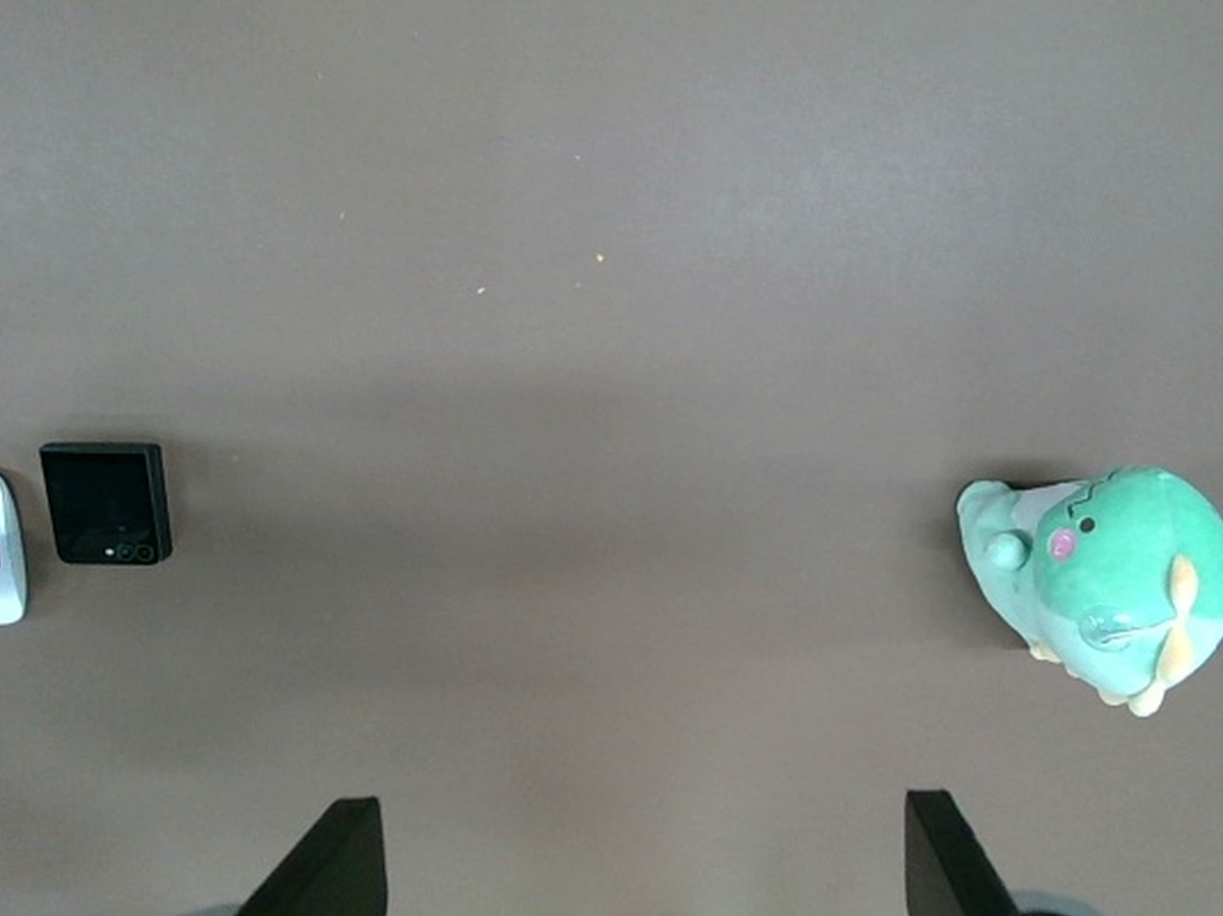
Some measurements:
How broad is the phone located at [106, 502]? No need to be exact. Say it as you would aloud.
eight centimetres
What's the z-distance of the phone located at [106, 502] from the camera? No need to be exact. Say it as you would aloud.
fifty-nine centimetres
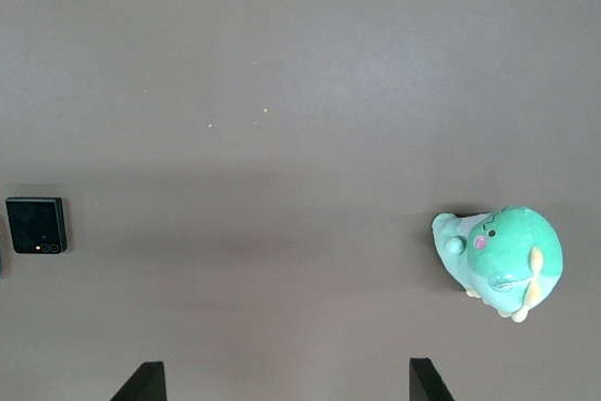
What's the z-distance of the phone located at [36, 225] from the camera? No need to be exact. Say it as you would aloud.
fifty-nine centimetres
